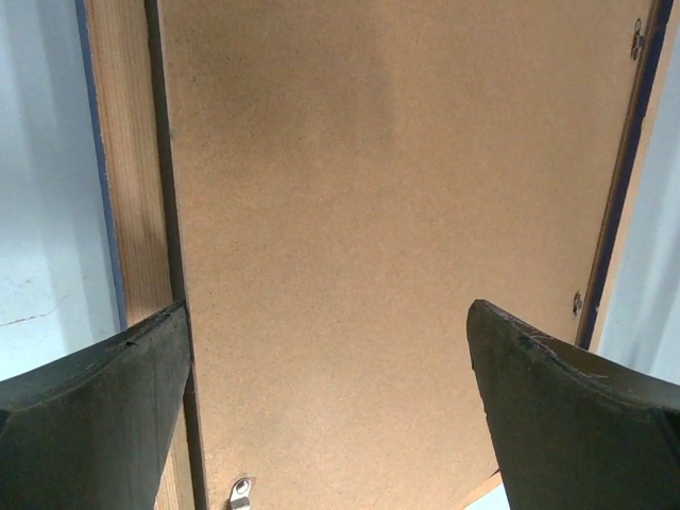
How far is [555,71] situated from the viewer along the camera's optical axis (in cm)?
24.0

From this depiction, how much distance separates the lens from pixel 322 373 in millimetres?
204

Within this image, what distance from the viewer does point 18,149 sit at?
129 millimetres

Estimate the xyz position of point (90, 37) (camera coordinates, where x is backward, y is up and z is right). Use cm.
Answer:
(-11.9, 5.8, -6.6)

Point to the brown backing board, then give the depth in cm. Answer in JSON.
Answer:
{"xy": [383, 191], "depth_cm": 19.5}

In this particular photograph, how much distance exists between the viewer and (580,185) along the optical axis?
0.959 ft

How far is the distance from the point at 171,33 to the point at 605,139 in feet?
0.898

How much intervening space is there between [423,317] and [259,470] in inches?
4.17

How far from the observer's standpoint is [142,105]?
0.131 meters

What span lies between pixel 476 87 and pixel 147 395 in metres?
0.184

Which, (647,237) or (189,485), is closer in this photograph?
(189,485)

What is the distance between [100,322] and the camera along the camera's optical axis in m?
0.157

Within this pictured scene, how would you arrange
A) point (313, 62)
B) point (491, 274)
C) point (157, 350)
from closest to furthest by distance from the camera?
point (157, 350) → point (313, 62) → point (491, 274)

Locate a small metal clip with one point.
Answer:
(241, 492)

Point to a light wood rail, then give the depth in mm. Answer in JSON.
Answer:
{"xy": [130, 159], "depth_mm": 132}

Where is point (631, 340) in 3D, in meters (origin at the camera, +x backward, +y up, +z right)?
(-0.454, -0.085, 0.291)

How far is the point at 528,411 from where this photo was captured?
104mm

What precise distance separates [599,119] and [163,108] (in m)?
0.263

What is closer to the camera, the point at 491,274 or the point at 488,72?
the point at 488,72

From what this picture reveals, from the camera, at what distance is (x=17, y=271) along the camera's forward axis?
0.138m
